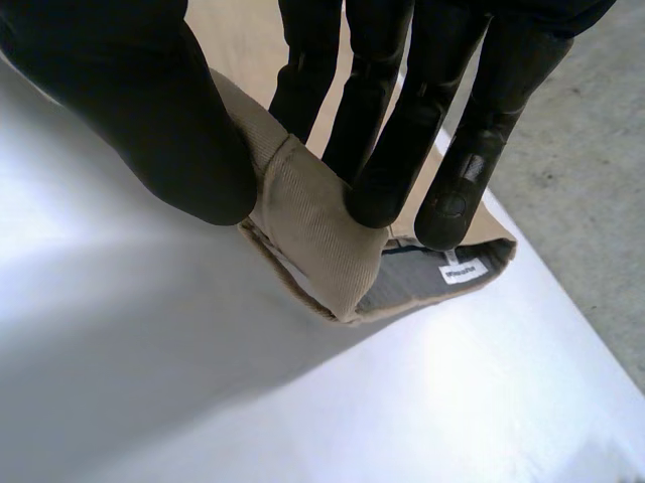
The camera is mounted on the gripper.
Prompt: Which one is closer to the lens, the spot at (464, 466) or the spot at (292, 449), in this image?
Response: spot at (292, 449)

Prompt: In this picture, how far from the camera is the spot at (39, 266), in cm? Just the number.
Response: 14.5

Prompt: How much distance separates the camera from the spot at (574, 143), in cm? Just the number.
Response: 54.5

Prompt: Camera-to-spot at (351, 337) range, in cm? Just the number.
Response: 22.9

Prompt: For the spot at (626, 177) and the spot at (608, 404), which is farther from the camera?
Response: spot at (626, 177)

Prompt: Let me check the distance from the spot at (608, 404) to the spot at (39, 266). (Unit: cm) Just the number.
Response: 53.4

